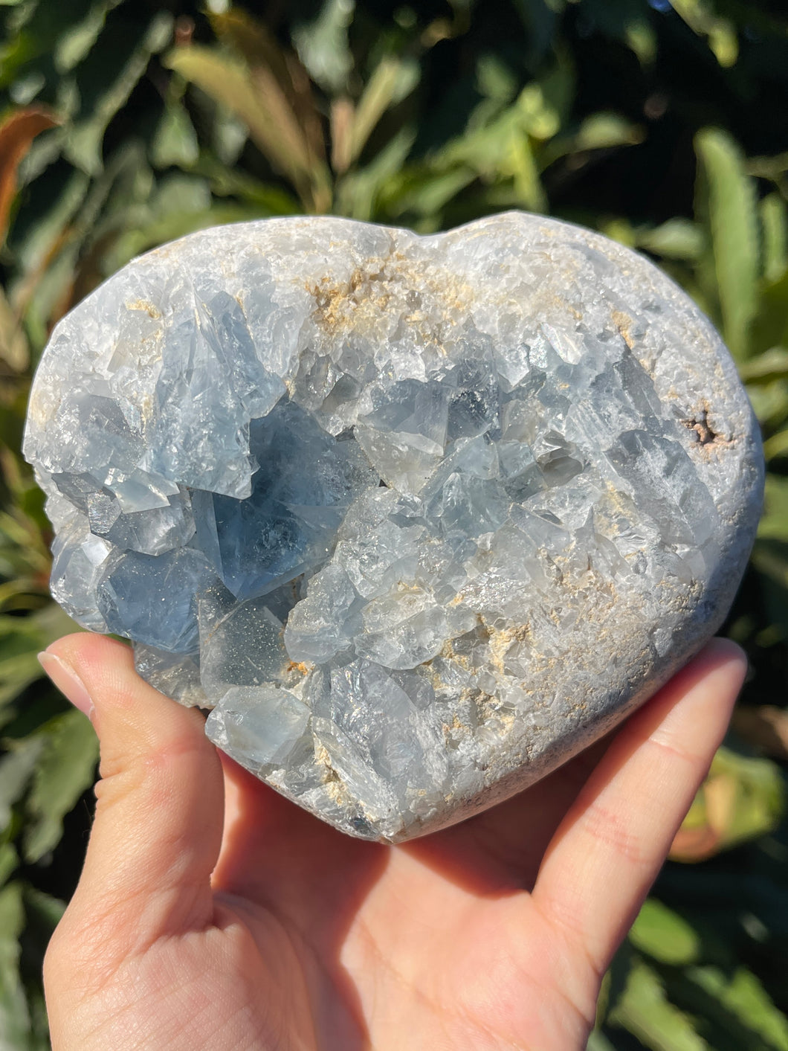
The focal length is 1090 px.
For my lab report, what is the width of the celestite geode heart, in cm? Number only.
11.7
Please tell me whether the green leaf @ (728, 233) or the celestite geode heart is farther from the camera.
green leaf
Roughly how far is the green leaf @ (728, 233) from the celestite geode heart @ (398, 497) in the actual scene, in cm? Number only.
19.2
